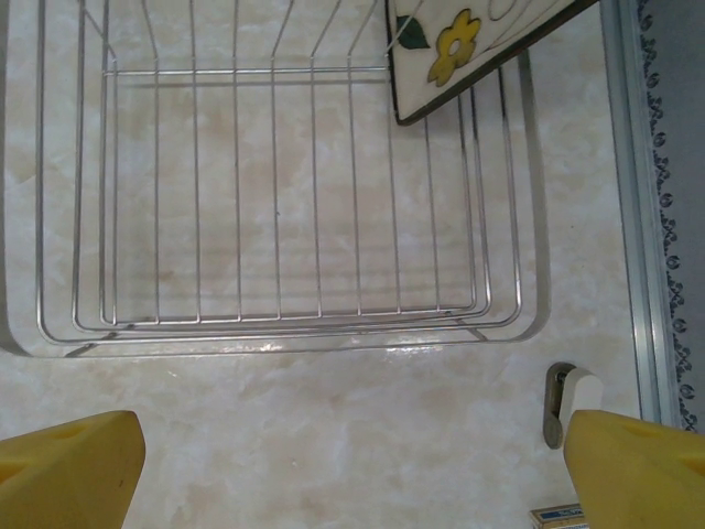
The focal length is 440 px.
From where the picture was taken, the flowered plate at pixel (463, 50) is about 11 inches away.
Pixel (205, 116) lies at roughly 14 inches from the camera.
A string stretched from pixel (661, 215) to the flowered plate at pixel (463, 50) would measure 11 inches.
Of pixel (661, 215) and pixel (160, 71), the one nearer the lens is pixel (160, 71).
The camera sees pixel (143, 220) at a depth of 14 inches.
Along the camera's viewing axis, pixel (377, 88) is 15 inches out.
